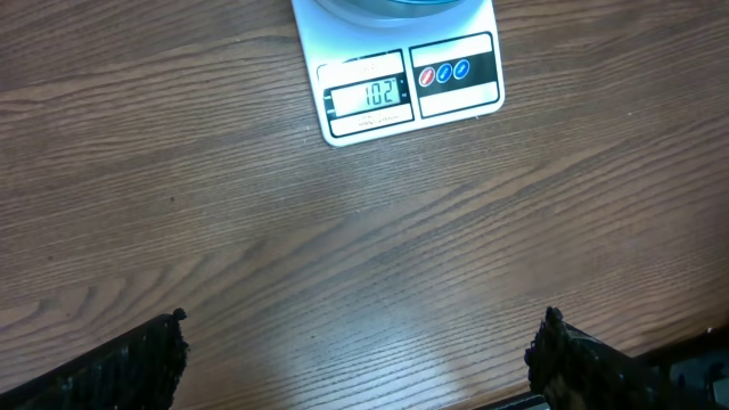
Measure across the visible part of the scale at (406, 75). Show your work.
Real span ≈ 15.3 cm
Edge pixels: (309, 75), (497, 34)
Apparent span = √((497 - 309)² + (75 - 34)²) = 192 px
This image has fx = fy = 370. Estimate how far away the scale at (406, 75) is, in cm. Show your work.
Depth = focal length · real span / apparent span = 370 · 15.3 / 192 = 29.5 cm
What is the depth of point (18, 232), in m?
0.291
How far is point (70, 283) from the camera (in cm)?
29.8
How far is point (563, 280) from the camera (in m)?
0.339
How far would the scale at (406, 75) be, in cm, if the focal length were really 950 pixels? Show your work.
Depth = focal length · real span / apparent span = 950 · 15.3 / 192 = 75.7 cm
